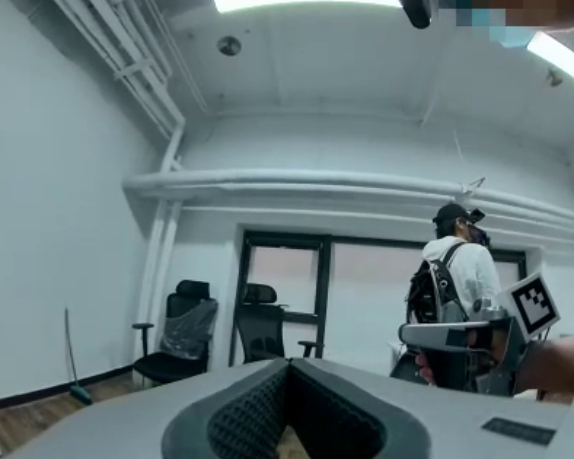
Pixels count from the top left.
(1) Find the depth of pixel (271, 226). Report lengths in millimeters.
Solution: I'd estimate 2328mm.
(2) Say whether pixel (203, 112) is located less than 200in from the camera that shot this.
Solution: Yes
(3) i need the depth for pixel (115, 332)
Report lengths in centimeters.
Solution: Its depth is about 182.8cm.
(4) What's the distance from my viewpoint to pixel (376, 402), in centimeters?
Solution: 6.1cm, roughly.
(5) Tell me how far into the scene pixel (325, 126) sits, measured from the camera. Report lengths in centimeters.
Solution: Estimated at 240.4cm.
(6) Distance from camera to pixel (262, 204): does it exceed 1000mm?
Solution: Yes
